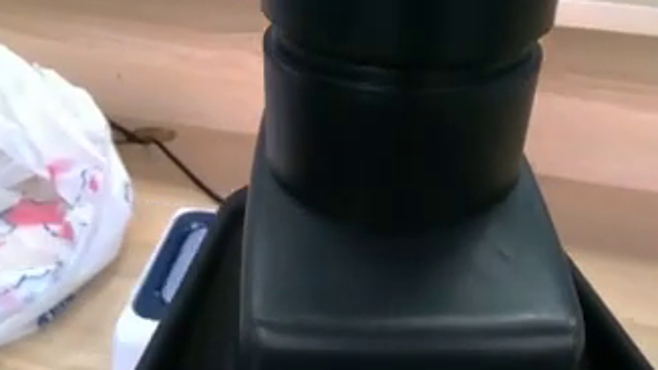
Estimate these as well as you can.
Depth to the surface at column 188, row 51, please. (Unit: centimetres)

About 67.0 centimetres from the camera.

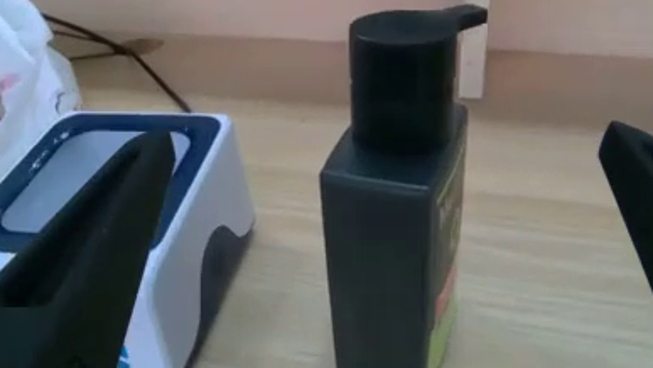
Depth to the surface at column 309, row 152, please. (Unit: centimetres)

About 36.6 centimetres from the camera.

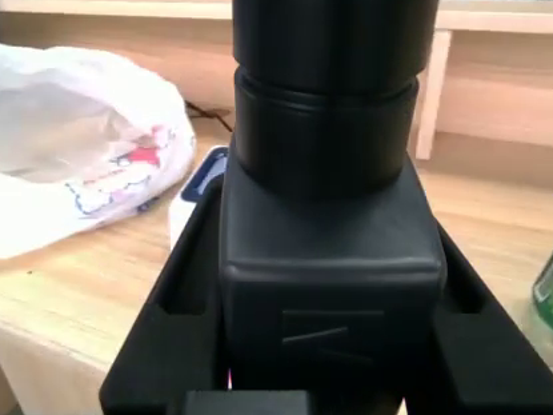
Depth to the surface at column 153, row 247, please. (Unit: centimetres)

About 41.7 centimetres from the camera.

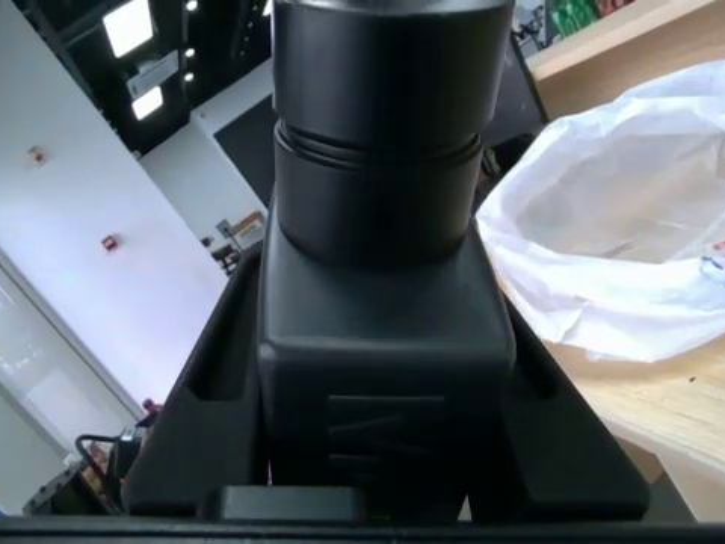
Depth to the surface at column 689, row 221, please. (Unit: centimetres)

About 52.6 centimetres from the camera.

